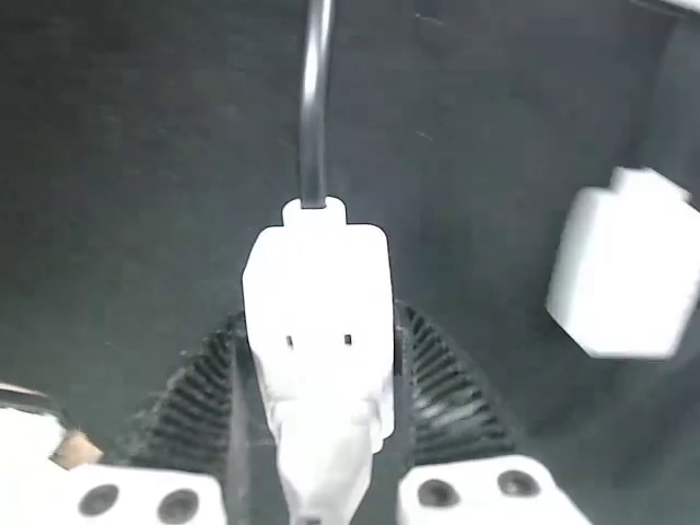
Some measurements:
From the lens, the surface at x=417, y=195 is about 0.16 meters away.
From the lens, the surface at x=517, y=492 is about 0.08 meters away.
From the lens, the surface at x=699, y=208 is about 0.17 meters away.
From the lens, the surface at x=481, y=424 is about 0.09 meters away.
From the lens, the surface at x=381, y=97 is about 0.15 meters away.
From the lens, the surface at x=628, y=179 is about 0.16 meters away.
